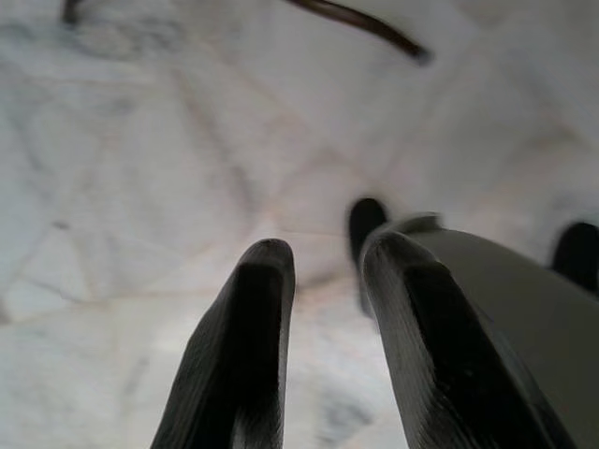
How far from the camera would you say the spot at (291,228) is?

Its depth is about 63.0cm.

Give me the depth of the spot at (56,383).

Roughly 78.5cm from the viewpoint.

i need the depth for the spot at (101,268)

Depth: 72.6cm.

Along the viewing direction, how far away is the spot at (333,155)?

I'd say 61.9cm.

